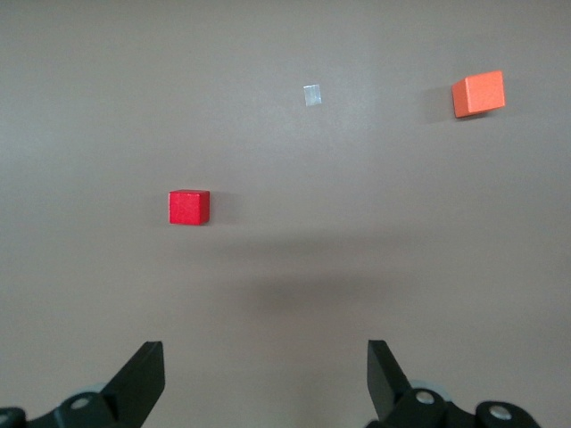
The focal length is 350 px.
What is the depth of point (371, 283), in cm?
57.7
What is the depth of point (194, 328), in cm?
61.2
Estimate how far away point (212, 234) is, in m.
0.585
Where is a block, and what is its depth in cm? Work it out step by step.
Pixel: (478, 94)
Edges: (475, 75), (482, 112)
Size in pixels = √((482 − 475)² + (112 − 75)²) = 38 px
True size ≈ 5.3 cm
Depth = focal length × true size ÷ size in pixels = 350 × 5.3 ÷ 38 = 48.8 cm
